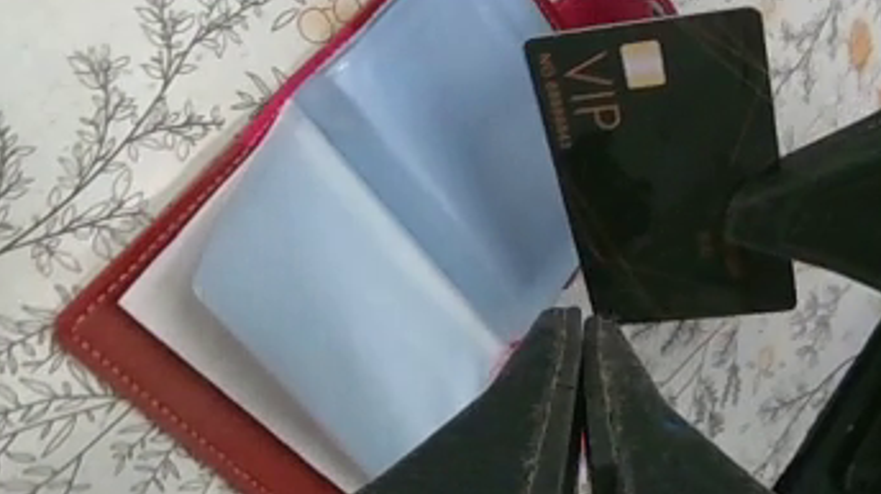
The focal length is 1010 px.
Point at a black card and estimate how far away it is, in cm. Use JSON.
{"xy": [659, 124], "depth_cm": 23.2}
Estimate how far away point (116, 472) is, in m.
0.221
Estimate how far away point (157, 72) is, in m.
0.225
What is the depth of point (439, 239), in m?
0.268
